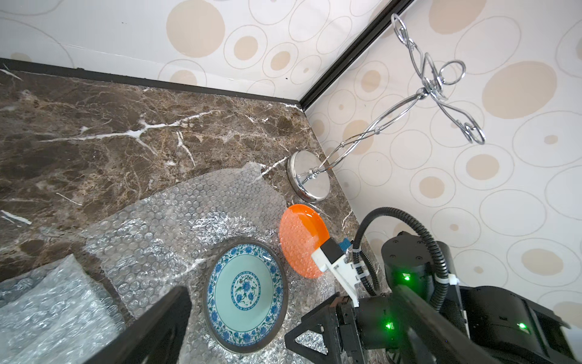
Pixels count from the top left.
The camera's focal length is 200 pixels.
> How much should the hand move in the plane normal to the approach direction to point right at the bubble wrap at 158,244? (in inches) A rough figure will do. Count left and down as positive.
[+7, +5]
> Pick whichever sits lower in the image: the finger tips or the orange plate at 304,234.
the finger tips
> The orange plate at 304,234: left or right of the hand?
right
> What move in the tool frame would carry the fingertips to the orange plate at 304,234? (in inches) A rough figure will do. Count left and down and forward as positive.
[-1, +8, +12]
